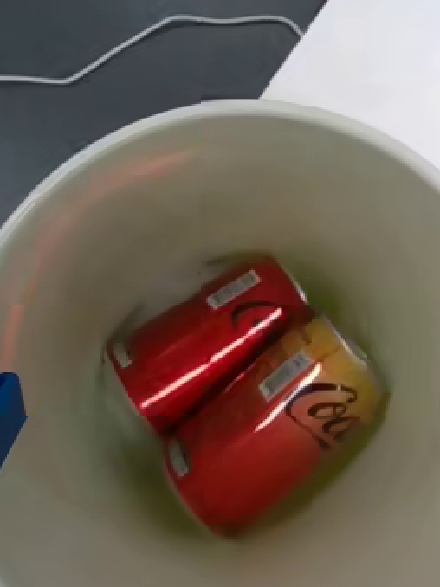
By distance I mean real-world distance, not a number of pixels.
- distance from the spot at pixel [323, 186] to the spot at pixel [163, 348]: 14 cm
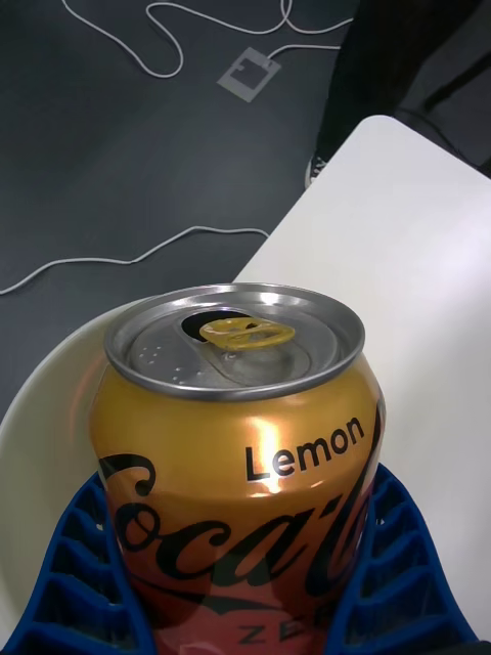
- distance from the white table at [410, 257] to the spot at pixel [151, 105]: 142 cm
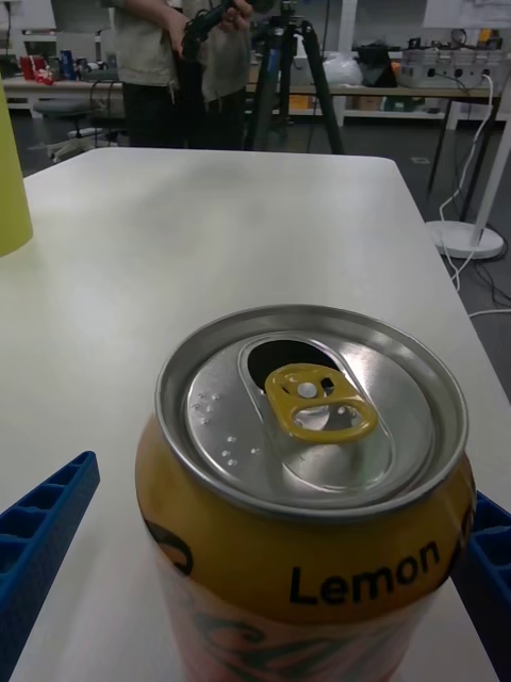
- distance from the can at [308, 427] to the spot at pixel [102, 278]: 36 cm
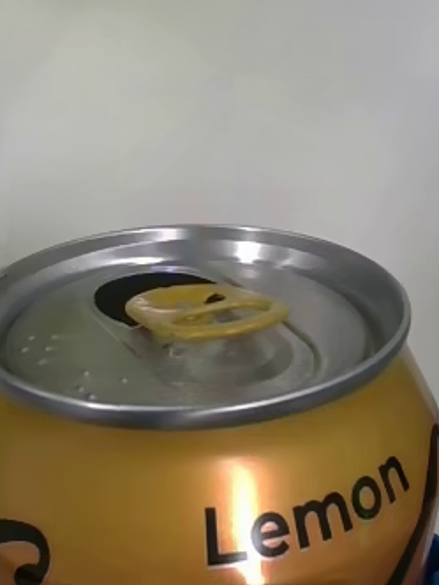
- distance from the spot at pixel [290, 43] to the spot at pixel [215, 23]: 5 cm
